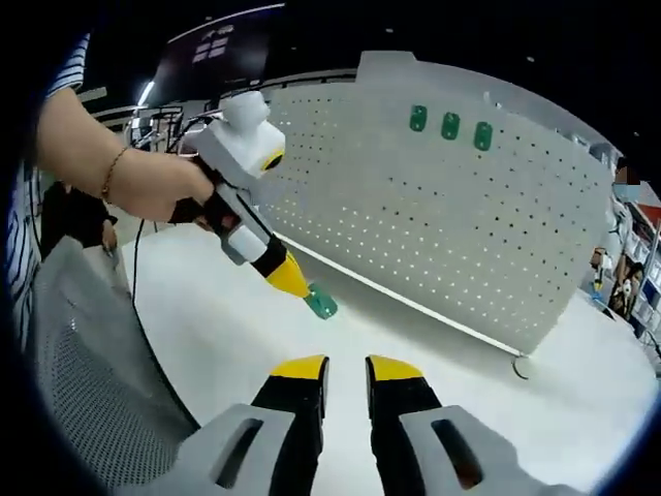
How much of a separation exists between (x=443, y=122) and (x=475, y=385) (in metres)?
0.391

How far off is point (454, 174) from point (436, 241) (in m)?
0.111

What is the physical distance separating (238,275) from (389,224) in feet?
0.948

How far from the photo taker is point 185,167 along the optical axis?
0.132 metres

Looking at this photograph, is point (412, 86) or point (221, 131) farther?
point (412, 86)

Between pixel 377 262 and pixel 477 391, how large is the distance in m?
0.284

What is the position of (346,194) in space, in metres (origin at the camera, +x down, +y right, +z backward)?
(-0.109, 0.006, -0.394)

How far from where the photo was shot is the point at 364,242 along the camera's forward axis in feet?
1.328

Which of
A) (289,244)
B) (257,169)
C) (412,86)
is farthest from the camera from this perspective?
(289,244)

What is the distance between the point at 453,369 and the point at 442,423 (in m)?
0.277

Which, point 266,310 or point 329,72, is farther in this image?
point 329,72

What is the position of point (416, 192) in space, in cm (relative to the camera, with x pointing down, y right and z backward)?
(-9.6, 11.6, -32.2)

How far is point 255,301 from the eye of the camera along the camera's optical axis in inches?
12.84

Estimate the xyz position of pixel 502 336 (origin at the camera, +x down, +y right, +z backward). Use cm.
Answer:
(14.7, 28.4, -29.4)

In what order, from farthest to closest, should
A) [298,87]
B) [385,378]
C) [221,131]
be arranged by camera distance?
[298,87] → [221,131] → [385,378]

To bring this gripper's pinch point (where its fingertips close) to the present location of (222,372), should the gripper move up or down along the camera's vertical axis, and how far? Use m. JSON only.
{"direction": "down", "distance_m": 0.085}

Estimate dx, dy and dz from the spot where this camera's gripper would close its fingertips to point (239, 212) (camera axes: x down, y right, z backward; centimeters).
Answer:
(-8.8, -9.3, -2.9)

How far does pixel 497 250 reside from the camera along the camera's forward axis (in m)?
0.273

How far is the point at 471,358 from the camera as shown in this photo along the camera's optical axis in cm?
28.2

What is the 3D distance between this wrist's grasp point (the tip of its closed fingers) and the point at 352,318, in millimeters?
213

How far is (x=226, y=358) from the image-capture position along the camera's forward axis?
22.1 centimetres

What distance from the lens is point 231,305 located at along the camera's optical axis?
304 mm

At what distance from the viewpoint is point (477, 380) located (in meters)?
0.239

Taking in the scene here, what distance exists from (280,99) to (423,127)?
1.131 ft

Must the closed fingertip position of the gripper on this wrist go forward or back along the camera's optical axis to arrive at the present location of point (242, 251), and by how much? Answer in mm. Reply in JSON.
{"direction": "forward", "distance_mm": 34}

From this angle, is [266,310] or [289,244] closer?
[266,310]

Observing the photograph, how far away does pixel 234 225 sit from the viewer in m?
0.158
